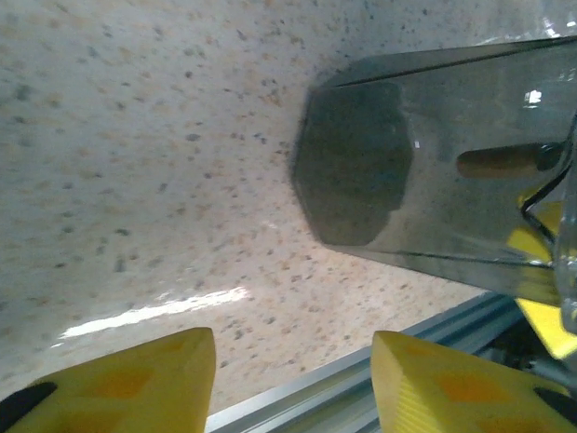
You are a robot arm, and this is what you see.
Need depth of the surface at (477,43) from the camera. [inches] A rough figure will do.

9 inches

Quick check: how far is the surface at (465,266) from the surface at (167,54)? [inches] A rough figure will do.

4 inches

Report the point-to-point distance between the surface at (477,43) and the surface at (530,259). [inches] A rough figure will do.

8 inches

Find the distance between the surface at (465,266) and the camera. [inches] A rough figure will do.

4 inches

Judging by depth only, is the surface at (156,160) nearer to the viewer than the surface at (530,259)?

No

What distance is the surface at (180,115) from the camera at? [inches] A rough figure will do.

5 inches

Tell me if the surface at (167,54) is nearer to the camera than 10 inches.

Yes

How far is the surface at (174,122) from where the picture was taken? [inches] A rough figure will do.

5 inches

